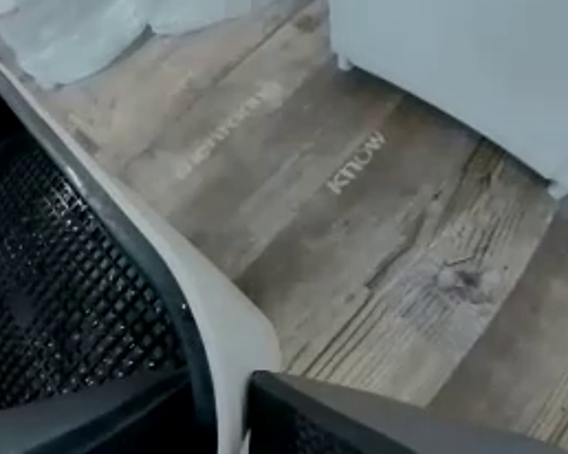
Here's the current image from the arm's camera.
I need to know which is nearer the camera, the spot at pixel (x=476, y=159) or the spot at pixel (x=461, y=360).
spot at pixel (x=461, y=360)
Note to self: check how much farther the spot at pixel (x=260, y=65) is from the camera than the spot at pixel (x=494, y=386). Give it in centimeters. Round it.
13
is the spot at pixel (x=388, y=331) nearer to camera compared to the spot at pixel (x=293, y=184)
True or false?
True
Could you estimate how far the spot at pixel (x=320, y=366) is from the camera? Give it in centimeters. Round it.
28
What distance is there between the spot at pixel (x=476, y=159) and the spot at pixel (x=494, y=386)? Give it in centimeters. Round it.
21
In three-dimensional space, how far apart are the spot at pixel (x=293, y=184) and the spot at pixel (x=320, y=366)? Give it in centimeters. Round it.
17
